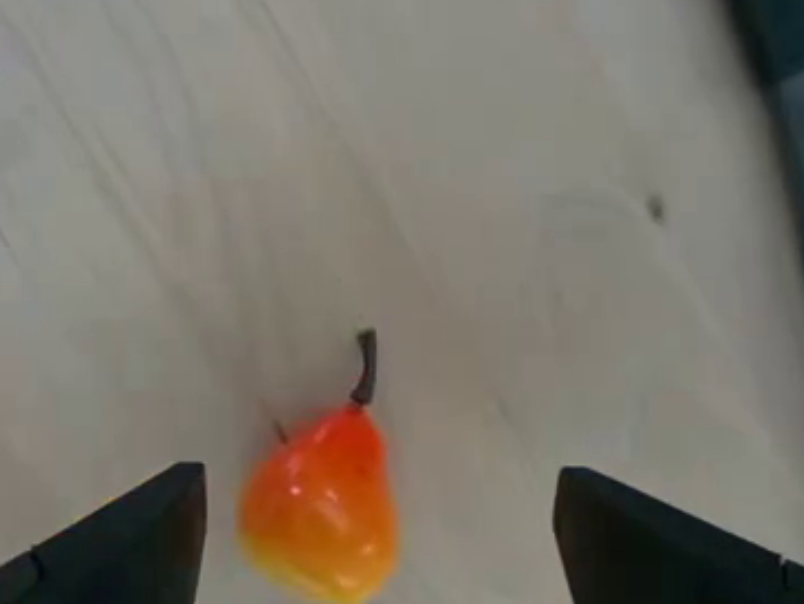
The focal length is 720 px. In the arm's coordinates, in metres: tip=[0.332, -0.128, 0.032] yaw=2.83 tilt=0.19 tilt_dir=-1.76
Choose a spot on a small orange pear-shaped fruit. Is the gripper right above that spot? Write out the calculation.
Small orange pear-shaped fruit: pixel (321, 504)
Going straight down, the gripper lands at: (370, 455)
Gap right in the image ≈ -0.008 m
Gap up in the image ≈ -0.007 m
Image right, in the arm's axes = (cos(yaw), sin(yaw)) = (cos(2.83), sin(2.83)) = (-0.952, 0.307)
Image up, in the arm's axes = (-sin(yaw), cos(yaw)) = (-0.307, -0.952)
Move = gap right · image right + gap up · image up = -0.008 · (-0.952, 0.307) + (-0.007) · (-0.307, -0.952) = (0.010, 0.004) m
Goal = tip + move = (0.332, -0.128) + (0.010, 0.004) = (0.342, -0.124) m
Distance to move = √(0.010² + 0.004²) = 0.011 m
Lined up (within 0.02 m)? 0.011 < 0.02, so yes
